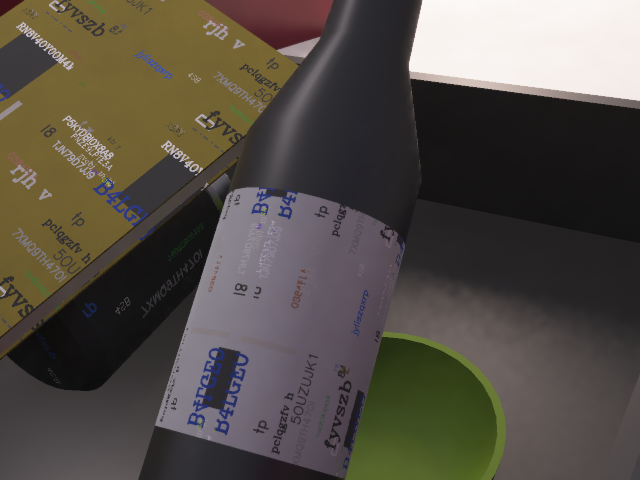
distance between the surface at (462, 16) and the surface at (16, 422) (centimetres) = 44.3
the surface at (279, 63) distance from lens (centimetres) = 38.2
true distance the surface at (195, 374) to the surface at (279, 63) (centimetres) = 17.0
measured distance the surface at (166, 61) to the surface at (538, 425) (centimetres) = 21.7
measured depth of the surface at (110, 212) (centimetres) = 34.9
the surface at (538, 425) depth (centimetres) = 34.9
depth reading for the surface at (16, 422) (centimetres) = 38.7
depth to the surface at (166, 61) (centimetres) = 38.9
